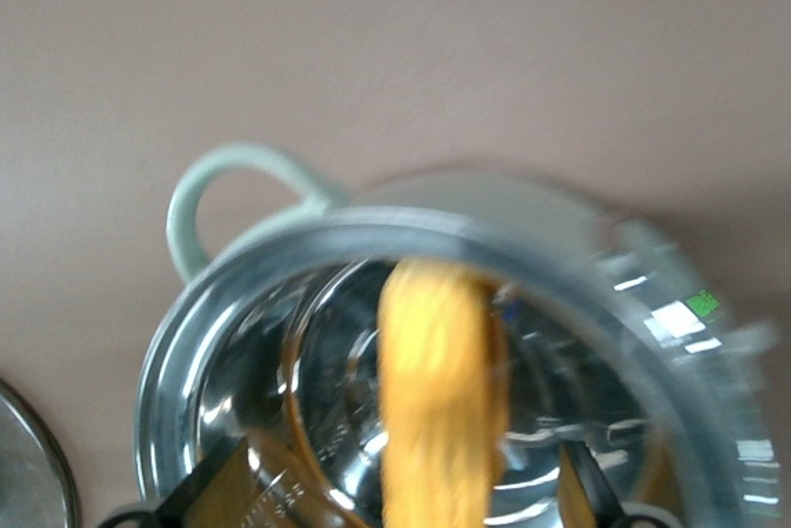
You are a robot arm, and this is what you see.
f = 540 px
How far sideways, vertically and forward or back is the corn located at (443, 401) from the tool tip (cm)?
Right by 1.1 cm / up by 0.1 cm / forward by 4.1 cm.
